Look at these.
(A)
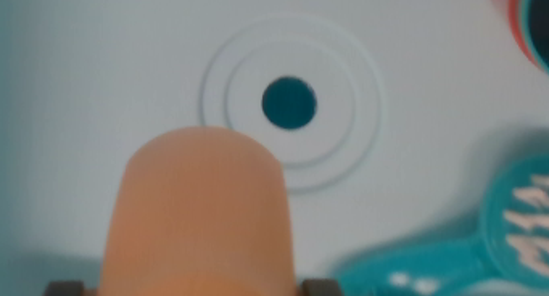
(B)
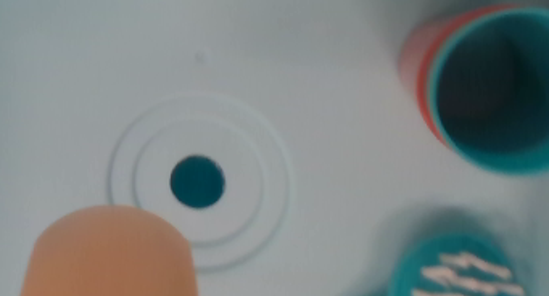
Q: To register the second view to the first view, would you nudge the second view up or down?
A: up
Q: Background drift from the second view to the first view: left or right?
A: right
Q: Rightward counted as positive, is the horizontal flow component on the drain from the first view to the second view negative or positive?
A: negative
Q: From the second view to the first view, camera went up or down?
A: down
